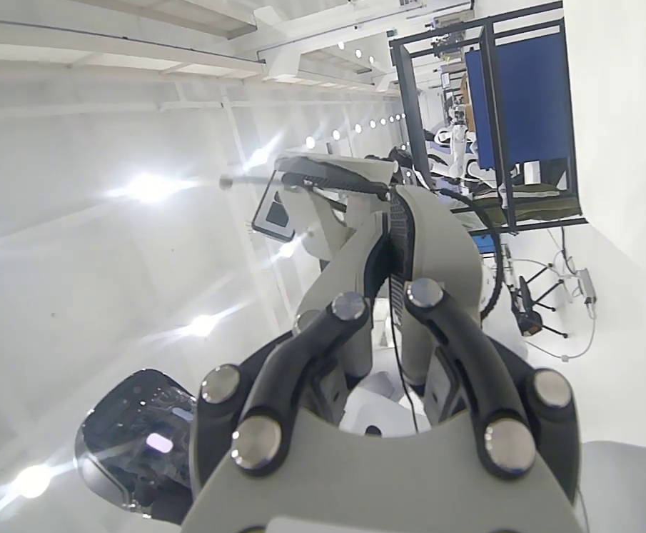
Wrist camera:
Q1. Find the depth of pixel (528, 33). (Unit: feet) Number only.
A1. 4.0

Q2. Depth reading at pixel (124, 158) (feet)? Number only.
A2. 12.1

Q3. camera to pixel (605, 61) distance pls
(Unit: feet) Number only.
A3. 1.3

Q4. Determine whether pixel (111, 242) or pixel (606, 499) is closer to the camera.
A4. pixel (606, 499)

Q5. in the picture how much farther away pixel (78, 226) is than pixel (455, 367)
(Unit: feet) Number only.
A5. 11.0

